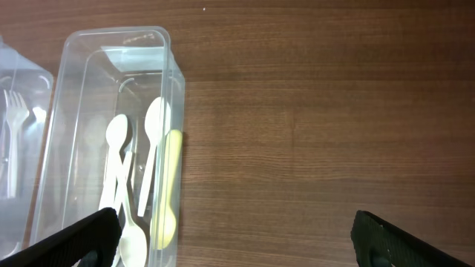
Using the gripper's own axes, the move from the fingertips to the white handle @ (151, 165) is 12 cm left, 12 cm down and 22 cm forward.
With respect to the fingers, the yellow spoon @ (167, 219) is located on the left.
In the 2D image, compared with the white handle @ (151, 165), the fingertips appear lower.
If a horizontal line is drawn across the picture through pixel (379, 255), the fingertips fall above it.
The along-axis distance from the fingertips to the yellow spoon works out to 17 cm.
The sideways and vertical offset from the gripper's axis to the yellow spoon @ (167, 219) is 9 cm left and 16 cm down.
